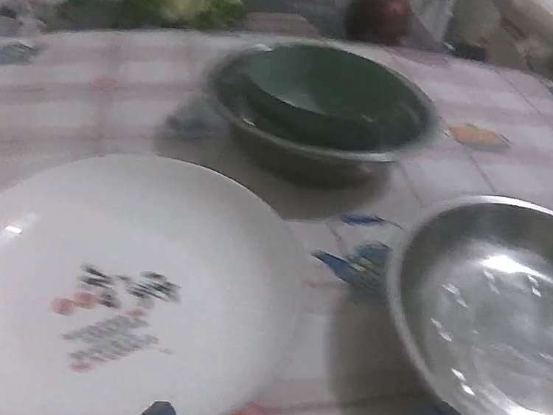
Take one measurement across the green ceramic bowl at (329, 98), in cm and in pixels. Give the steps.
Real size: about 11.4 cm
Edges: (242, 84), (409, 109)
Apparent size = sqrt((409 - 242)^2 + (109 - 84)^2) = 169 px
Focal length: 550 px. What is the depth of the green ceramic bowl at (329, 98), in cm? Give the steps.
Depth = focal length * real size / apparent size = 550 * 11.4 / 169 = 37.1 cm
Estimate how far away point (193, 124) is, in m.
0.401
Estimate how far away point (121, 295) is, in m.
0.273
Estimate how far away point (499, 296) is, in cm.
32.4
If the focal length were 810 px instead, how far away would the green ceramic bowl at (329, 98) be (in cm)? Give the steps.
Depth = focal length * real size / apparent size = 810 * 11.4 / 169 = 54.6 cm
